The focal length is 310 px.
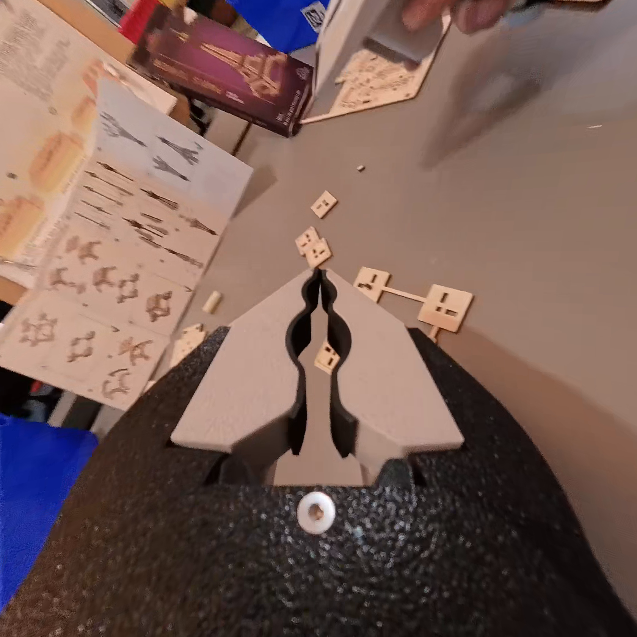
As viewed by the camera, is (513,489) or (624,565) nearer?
(513,489)

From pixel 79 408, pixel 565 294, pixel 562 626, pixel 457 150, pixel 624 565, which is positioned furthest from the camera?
pixel 79 408

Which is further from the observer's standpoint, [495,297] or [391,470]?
[495,297]

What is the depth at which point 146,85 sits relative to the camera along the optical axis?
352 mm

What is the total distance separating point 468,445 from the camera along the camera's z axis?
6.6 cm

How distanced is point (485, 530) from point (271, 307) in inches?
3.15

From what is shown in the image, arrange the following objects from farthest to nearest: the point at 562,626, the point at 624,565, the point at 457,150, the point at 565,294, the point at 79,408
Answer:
1. the point at 79,408
2. the point at 457,150
3. the point at 565,294
4. the point at 624,565
5. the point at 562,626

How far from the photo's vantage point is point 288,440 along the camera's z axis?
7.5 centimetres

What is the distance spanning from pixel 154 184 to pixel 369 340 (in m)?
0.383

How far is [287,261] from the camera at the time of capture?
11.69 inches

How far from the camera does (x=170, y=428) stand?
68 millimetres

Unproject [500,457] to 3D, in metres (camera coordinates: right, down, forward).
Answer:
(0.037, 0.028, 0.064)

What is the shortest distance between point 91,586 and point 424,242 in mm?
218

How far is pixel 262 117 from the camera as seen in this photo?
1.172ft

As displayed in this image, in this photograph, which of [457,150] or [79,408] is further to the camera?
[79,408]

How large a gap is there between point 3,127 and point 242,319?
17.75 inches

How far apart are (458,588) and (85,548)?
5.7 centimetres

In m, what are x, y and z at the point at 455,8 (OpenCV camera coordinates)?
(0.086, -0.195, 0.181)

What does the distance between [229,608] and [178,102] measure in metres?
0.480

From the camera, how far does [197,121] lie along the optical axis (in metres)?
2.208

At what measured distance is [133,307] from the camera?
0.370 m

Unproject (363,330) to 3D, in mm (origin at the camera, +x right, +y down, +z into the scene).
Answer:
(14, 3, 97)

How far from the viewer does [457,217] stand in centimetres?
20.4
